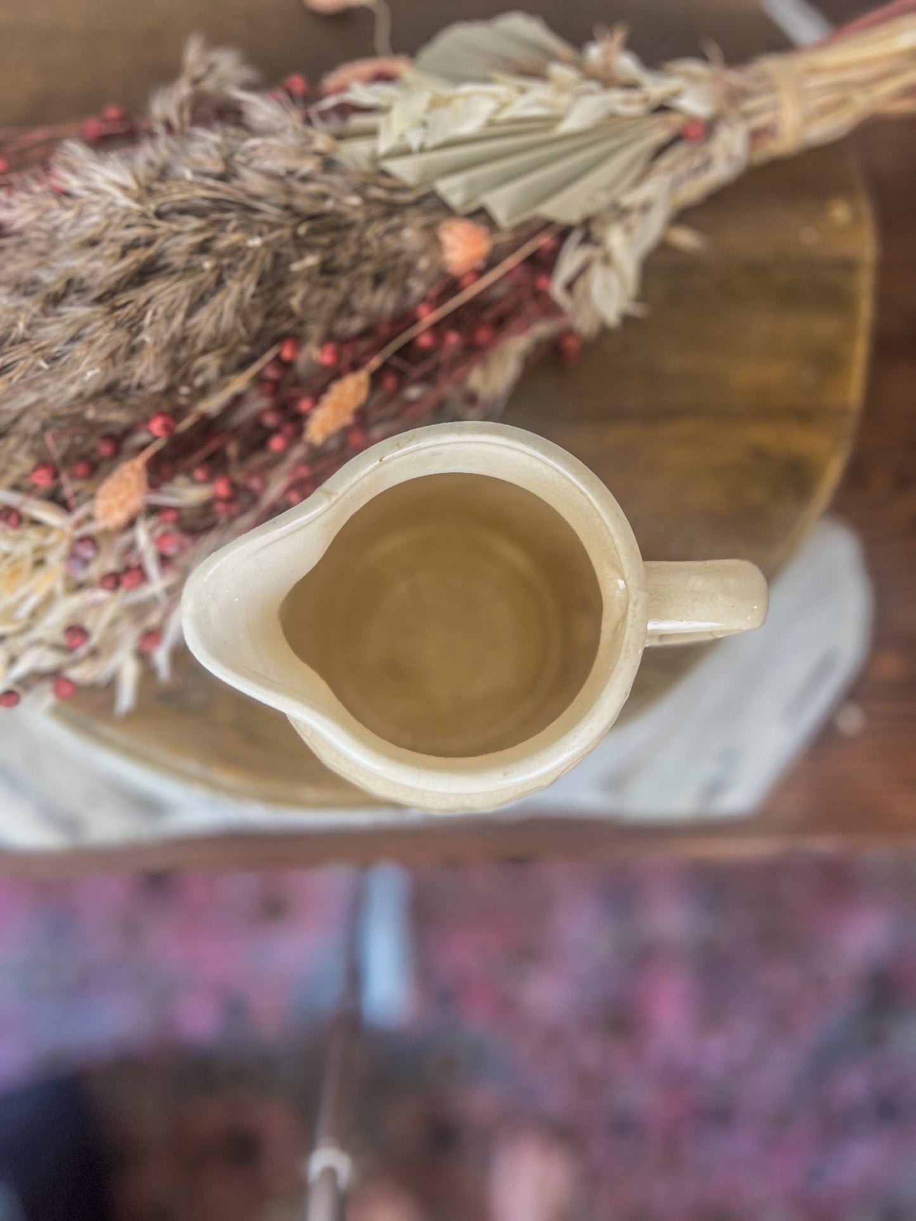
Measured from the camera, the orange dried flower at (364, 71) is 45cm away.
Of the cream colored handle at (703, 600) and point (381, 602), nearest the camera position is the cream colored handle at (703, 600).
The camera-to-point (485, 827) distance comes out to 56cm.
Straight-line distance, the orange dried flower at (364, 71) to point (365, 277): 10cm.
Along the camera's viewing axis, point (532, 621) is 43cm out.
